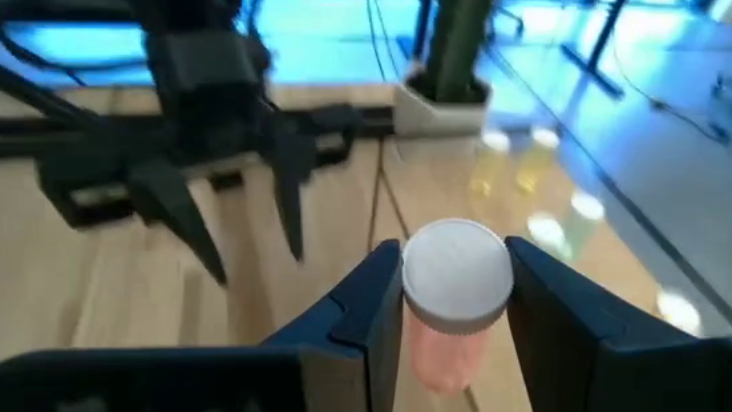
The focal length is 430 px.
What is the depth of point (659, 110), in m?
2.87
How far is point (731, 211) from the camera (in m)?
2.14
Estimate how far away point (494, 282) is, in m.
0.10
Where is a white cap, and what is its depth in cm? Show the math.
Pixel: (457, 269)
Edges: (457, 219), (457, 334)
Span in pixels = 334 - 219 = 115 px
True span ≈ 2.7 cm
Distance from the camera = focal length * true span / span in pixels = 430 * 2.7 / 115 = 10.1 cm
